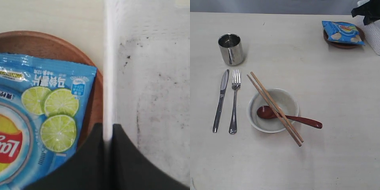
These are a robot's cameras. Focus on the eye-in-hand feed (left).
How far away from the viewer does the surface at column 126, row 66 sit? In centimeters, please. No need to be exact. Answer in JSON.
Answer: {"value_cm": 18}
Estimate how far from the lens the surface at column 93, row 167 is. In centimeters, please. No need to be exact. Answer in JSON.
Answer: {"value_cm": 7}
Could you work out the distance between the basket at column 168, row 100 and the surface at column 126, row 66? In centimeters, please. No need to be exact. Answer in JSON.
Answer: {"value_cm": 5}
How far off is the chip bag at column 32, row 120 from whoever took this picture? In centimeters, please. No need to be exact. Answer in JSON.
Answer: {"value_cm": 18}
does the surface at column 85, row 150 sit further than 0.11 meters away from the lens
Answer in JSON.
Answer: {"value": false}
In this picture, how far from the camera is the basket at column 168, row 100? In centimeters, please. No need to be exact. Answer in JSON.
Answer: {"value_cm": 18}
